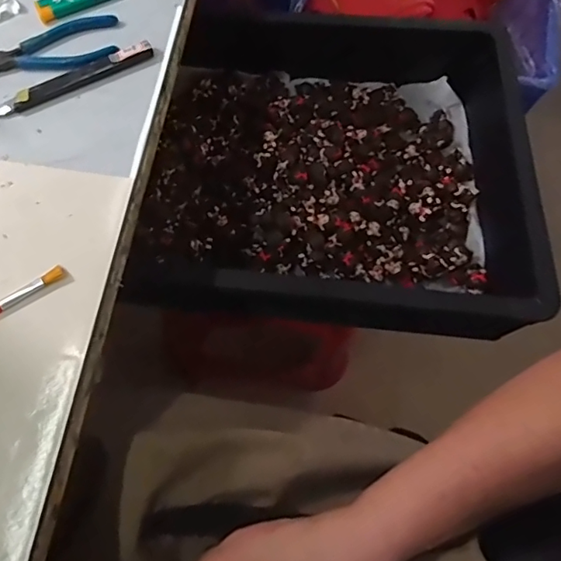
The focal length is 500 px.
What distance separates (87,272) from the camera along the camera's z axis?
13.17 inches

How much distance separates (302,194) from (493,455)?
38.3 cm

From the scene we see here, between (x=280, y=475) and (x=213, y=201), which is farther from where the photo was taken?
(x=213, y=201)

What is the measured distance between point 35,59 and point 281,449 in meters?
0.372

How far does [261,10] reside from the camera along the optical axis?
96.2 centimetres

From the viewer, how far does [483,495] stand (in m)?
0.339

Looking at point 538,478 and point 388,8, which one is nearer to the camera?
point 538,478

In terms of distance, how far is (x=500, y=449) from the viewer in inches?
13.52

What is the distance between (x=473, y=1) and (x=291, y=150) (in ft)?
2.514

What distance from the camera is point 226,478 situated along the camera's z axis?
39.1 cm

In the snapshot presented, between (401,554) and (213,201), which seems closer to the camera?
(401,554)

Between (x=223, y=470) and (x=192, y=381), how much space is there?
61.2 cm

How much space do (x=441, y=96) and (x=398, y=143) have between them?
102mm

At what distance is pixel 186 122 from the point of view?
685 millimetres

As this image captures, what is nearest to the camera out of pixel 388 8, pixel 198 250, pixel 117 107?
pixel 117 107

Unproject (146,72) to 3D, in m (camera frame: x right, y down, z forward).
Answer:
(-0.114, -0.177, 0.394)

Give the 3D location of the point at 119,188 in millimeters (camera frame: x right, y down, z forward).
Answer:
(-122, -69, 357)

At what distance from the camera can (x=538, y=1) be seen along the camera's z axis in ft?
3.113

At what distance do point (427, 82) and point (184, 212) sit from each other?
16.32 inches

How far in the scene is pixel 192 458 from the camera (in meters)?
0.379

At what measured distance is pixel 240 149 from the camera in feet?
2.264

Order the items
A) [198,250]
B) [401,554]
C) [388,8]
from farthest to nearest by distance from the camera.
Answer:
1. [388,8]
2. [198,250]
3. [401,554]

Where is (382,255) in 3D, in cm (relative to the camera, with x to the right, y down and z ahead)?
(12.1, -3.7, 65.7)
